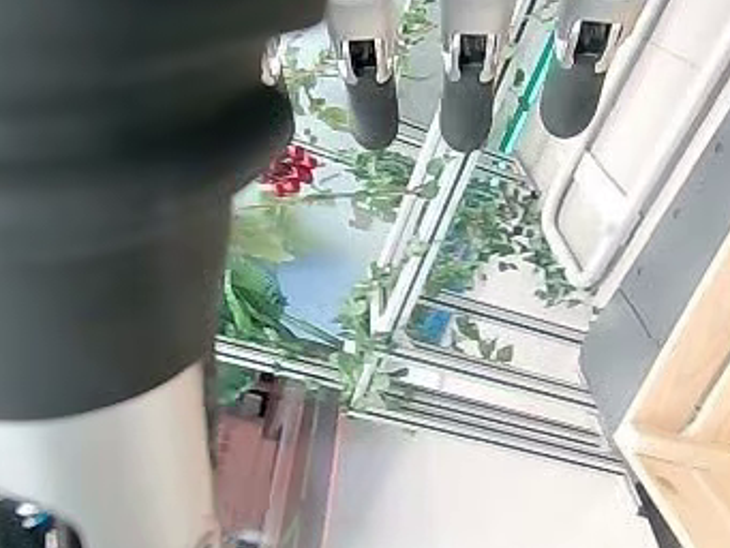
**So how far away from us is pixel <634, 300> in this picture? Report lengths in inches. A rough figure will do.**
Looking through the camera, pixel <634, 300> is about 41 inches away.

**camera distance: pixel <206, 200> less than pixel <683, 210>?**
yes

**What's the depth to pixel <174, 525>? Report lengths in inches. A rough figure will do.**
Judging by eye, pixel <174, 525> is 3 inches from the camera.

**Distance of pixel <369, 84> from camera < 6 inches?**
no

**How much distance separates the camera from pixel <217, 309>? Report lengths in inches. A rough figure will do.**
Pixel <217, 309> has a depth from the camera of 3 inches.

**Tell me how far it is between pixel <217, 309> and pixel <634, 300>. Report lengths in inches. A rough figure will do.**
The estimated distance from pixel <634, 300> to pixel <217, 309> is 42 inches.

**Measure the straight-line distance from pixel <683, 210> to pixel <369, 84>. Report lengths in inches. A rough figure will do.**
Straight-line distance, pixel <683, 210> to pixel <369, 84>: 36 inches.

